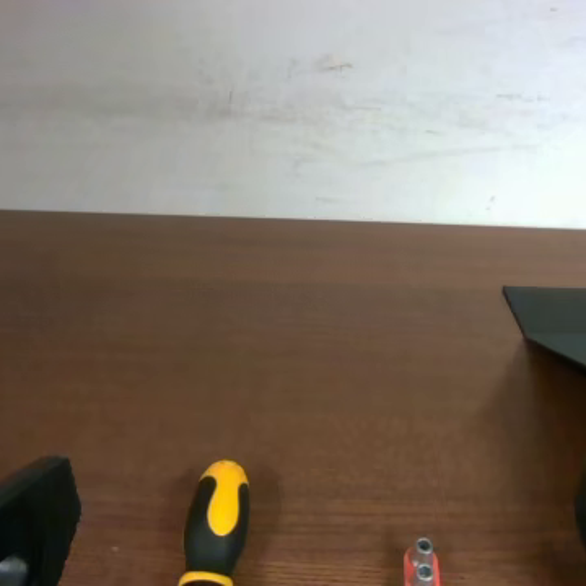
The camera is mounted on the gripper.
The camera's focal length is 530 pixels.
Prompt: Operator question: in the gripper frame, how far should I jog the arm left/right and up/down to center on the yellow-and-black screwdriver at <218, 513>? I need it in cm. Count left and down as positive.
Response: (5.2, 13.0)

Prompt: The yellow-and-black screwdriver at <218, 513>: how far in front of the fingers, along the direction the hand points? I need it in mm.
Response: 107

